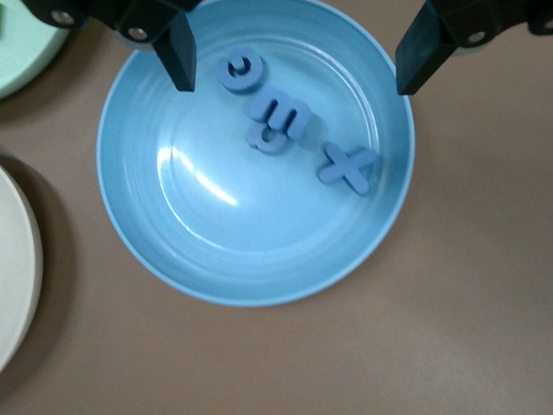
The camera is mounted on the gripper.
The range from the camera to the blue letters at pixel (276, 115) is 8 in.
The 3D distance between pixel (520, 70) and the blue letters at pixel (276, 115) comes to 6 in.
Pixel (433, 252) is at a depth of 8 in.
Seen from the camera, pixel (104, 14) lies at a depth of 4 in.
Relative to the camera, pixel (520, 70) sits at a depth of 9 in.
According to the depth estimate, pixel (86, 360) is 9 in from the camera.
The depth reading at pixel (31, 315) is 9 in.
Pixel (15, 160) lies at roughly 10 in from the camera.
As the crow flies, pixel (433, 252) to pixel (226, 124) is 6 in.
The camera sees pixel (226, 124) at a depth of 9 in.
